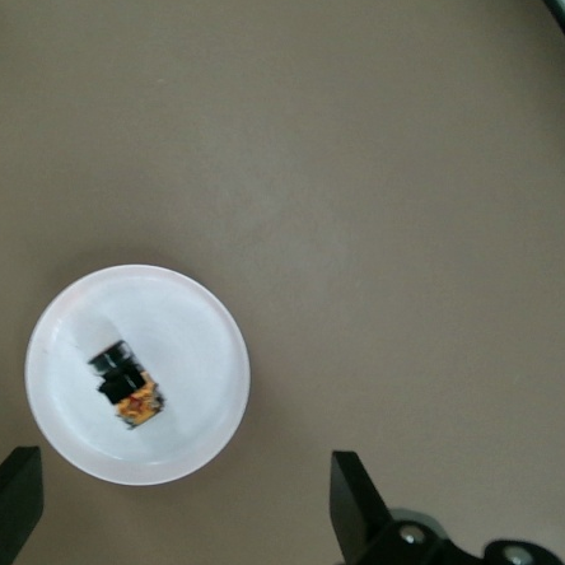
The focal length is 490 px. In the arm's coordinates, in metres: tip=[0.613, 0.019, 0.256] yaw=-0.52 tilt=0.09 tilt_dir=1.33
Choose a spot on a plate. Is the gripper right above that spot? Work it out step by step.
Plate: at (185, 337)
Spot straight below the gripper: (215, 344)
Gap right in the picture ≈ -0.025 m
Gap up in the picture ≈ 0.006 m
Picture right, in the arm's axes = (cos(yaw), sin(yaw)) = (cos(-0.52), sin(-0.52)) = (0.868, -0.497)
Picture up, in the arm's axes = (-sin(yaw), cos(yaw)) = (0.497, 0.868)
Move = gap right × picture right + gap up × picture up = -0.025 × (0.868, -0.497) + 0.006 × (0.497, 0.868) = (-0.019, 0.018) m
Goal = tip + move = (0.613, 0.019) + (-0.019, 0.018) = (0.594, 0.037) m
Distance to move = √((-0.019)² + 0.018²) = 0.026 m
Lined up (within 0.02 m)? 0.026 ≥ 0.02, so no
